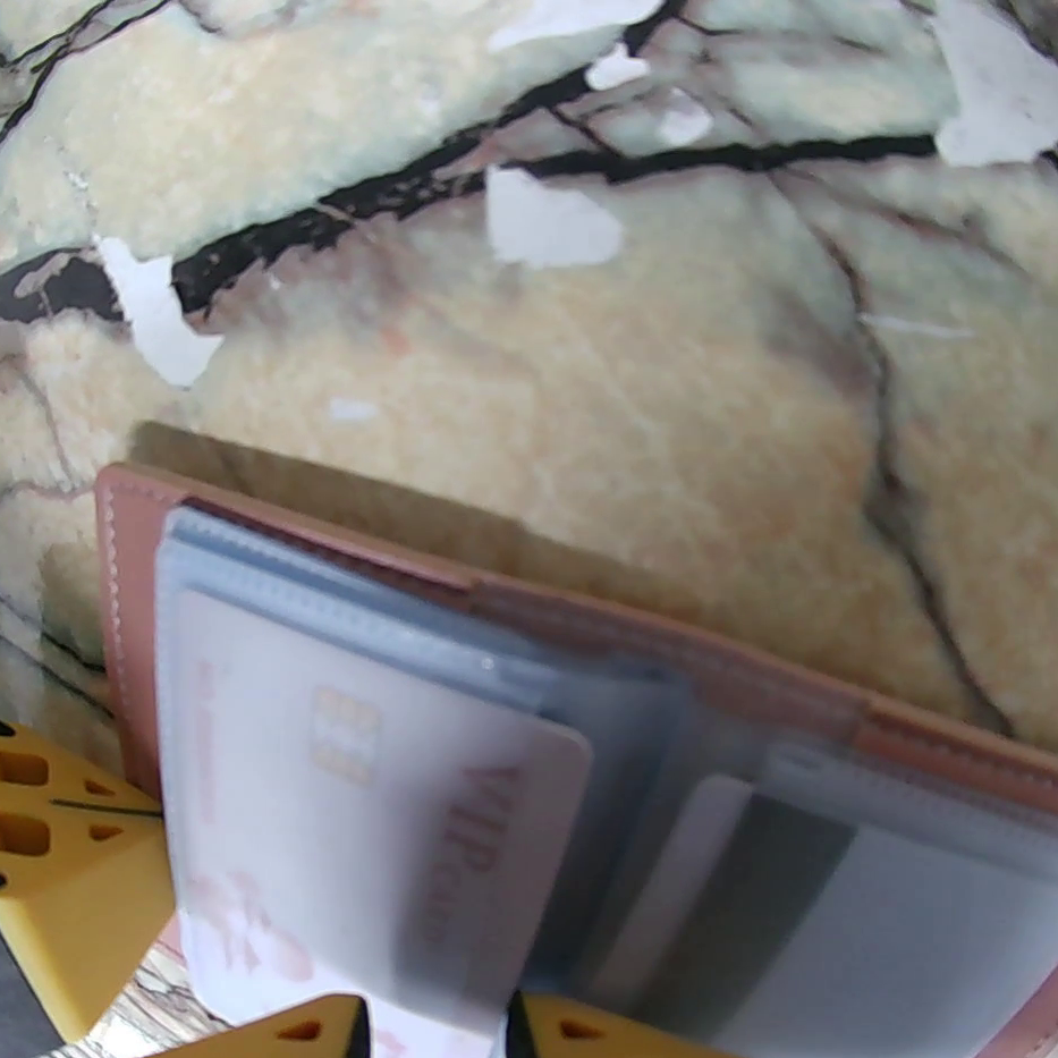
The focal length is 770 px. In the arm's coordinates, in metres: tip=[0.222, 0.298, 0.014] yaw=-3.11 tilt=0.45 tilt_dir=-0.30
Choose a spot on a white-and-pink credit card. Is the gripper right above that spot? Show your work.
White-and-pink credit card: pixel (470, 814)
Where the gripper would land: (465, 961)
Offset right in the picture ≈ 0.001 m
Offset up in the picture ≈ 0.025 m
Picture right, in the arm's axes = (cos(yaw), sin(yaw)) = (cos(-3.11), sin(-3.11)) = (-1.000, -0.032)
Picture up, in the arm's axes = (-sin(yaw), cos(yaw)) = (0.032, -1.000)
Move = offset right * picture right + offset up * picture up = 0.001 * (-1.000, -0.032) + 0.025 * (0.032, -1.000) = (0.000, -0.025) m
New position = tip + move = (0.222, 0.298) + (0.000, -0.025) = (0.222, 0.273) m
Length of the move = sqrt(0.000^2 + (-0.025)^2) = 0.025 m
Lined up (within 0.02 m)? 0.025 >= 0.02, so no
